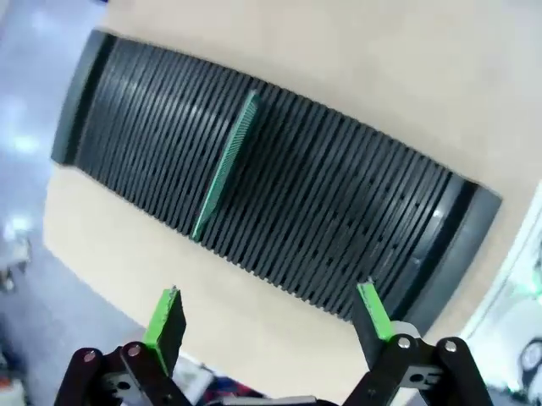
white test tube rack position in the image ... can't see any white test tube rack
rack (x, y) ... (339, 211)
